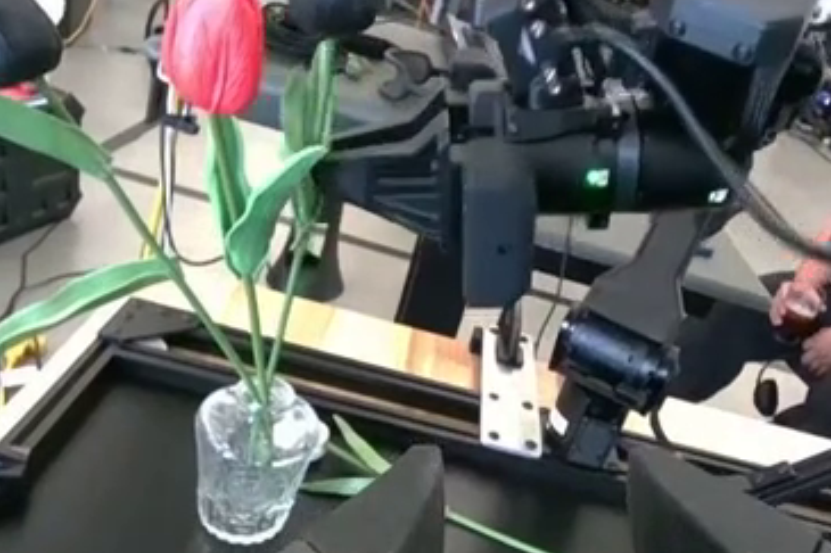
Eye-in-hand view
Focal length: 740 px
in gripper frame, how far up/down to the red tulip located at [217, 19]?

Up 7.4 cm.

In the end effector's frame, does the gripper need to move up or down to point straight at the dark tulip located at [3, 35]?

Up.

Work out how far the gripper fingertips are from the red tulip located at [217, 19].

Roughly 20.0 cm.

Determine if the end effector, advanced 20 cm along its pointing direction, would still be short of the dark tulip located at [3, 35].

No.

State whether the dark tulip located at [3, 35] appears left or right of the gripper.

Left.

